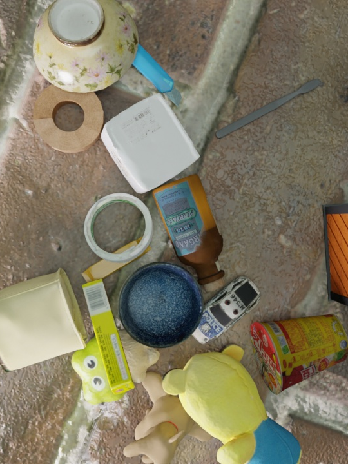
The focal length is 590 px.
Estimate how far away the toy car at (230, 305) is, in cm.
82.4
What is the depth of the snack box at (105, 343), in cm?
78.0
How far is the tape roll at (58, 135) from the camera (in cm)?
80.4
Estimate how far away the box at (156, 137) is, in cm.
81.2
